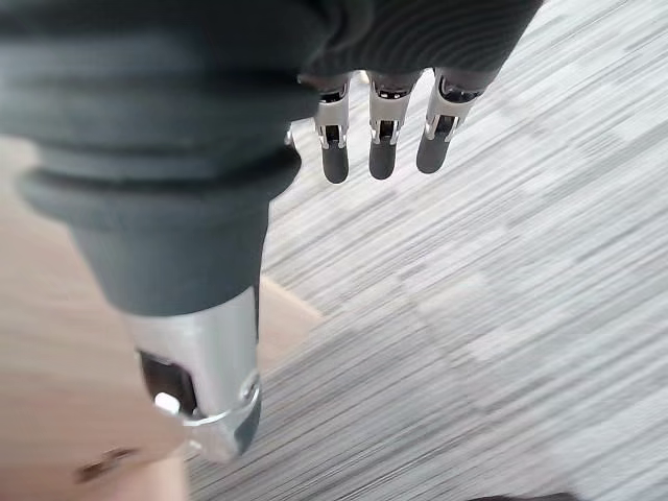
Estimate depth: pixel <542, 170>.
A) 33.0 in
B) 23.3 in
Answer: B) 23.3 in
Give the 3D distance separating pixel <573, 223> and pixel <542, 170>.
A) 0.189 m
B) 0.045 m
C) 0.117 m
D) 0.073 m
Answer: C) 0.117 m
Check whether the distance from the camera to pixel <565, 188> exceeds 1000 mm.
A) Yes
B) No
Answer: B) No
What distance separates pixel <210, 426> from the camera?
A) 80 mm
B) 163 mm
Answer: A) 80 mm
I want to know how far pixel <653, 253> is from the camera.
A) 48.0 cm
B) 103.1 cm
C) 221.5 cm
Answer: A) 48.0 cm
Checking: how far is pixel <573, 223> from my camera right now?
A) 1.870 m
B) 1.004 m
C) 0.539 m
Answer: C) 0.539 m
